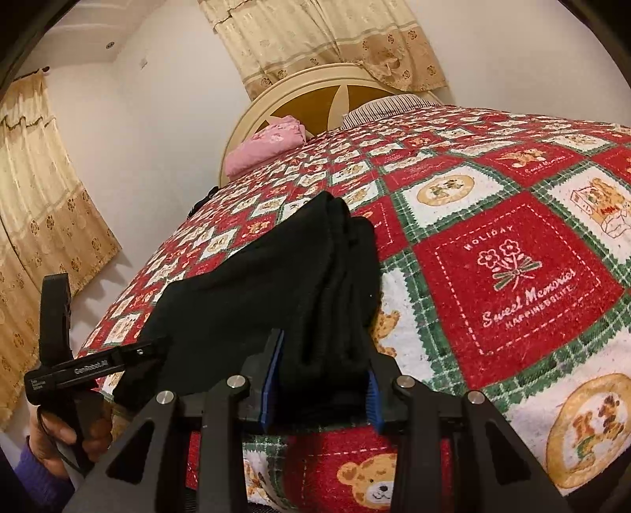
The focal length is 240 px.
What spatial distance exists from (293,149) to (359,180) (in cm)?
118.7

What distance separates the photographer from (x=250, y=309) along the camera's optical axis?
152 mm

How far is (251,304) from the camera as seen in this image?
0.503ft

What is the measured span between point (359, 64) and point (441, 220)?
1.864m

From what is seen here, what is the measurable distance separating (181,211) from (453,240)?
240.3 cm

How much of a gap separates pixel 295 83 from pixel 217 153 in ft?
2.908

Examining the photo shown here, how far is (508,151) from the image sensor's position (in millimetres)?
160

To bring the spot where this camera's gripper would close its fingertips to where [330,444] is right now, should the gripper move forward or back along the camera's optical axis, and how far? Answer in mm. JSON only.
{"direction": "back", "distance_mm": 37}

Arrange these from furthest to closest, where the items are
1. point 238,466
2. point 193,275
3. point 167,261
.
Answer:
1. point 167,261
2. point 193,275
3. point 238,466

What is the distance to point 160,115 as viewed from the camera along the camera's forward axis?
1554mm

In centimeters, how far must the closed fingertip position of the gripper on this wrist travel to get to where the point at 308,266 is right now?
4.5

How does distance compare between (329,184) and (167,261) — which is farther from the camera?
(167,261)

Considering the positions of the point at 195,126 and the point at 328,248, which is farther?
the point at 195,126

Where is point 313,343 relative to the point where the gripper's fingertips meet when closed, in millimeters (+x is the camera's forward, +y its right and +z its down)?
(-20, -3, -3)

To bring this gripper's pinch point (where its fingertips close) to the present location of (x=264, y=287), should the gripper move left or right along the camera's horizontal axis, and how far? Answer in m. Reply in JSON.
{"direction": "left", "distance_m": 0.036}

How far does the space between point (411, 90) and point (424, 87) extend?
11.4cm

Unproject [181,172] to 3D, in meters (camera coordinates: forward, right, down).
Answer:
(1.877, -1.287, -0.929)

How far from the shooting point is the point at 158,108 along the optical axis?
59.47 inches

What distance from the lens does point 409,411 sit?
0.203 feet

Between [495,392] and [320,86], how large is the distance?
1.935 m

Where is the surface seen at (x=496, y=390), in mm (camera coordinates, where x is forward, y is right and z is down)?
(65, 67, 45)

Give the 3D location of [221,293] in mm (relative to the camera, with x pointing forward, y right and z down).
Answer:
(174, -74, 16)

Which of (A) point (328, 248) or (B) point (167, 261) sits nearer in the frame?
(A) point (328, 248)

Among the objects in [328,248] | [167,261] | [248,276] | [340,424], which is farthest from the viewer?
[167,261]

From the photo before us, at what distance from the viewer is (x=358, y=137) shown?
810 millimetres

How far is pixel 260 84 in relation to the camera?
4.652ft

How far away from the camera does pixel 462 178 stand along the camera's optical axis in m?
0.163
